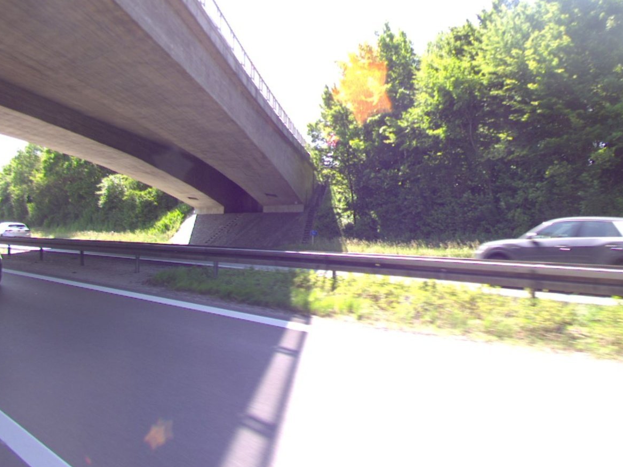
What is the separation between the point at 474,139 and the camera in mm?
31870

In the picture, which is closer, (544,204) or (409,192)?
(544,204)

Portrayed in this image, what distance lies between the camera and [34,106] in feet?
85.4

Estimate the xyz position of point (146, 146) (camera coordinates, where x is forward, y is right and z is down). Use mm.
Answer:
(38771, -11507, -6036)

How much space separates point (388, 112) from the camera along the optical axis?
36.2 meters

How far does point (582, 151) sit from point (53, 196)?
75.5 m

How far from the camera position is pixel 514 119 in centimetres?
3261

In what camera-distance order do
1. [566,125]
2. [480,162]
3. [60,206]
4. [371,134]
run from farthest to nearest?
[60,206] → [371,134] → [480,162] → [566,125]

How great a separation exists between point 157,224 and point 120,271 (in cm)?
4487

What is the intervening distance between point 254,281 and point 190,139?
61.4 ft

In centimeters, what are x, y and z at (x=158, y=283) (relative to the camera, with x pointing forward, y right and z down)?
(1286, -352, 112)

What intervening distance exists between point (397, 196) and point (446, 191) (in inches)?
138

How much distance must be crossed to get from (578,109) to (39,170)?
7317 centimetres

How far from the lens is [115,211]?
226 feet

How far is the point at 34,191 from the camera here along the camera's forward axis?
8070cm

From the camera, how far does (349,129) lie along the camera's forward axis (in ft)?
139

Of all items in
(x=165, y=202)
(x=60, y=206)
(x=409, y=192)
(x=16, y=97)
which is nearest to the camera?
(x=16, y=97)

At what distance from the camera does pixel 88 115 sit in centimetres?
2941

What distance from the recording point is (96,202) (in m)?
72.4

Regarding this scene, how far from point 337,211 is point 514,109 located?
58.6 ft

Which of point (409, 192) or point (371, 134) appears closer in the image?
point (409, 192)

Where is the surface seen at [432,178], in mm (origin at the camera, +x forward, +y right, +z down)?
(35291, 8193, -3627)

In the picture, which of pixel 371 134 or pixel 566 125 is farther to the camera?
pixel 371 134
